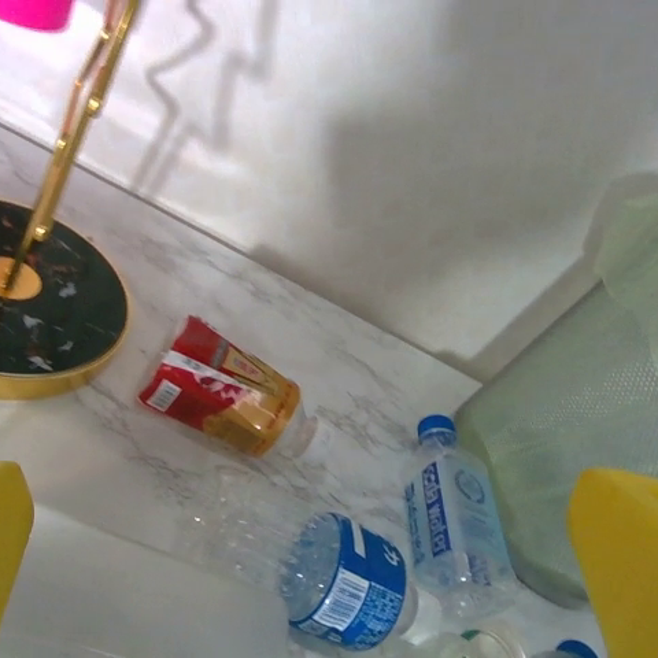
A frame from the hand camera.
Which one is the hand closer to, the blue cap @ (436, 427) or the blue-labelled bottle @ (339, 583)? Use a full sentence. Of the blue cap @ (436, 427) and the blue-labelled bottle @ (339, 583), the one the claw is nearest to is the blue-labelled bottle.
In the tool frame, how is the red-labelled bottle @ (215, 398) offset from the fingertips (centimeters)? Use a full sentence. It's 5.1 cm left, 12.6 cm down and 19.4 cm forward in the gripper's frame.
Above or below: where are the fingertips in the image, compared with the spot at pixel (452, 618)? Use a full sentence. The fingertips appear above the spot at pixel (452, 618) in the image.
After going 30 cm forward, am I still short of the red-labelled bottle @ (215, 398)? No
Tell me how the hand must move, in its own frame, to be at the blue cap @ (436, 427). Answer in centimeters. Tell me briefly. It's 11.7 cm right, 23.0 cm down and 29.3 cm forward.
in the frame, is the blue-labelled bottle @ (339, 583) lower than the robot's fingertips Yes.
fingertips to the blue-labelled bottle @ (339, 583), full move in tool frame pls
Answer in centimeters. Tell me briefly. Shift 2.1 cm right, 17.6 cm down and 10.5 cm forward.
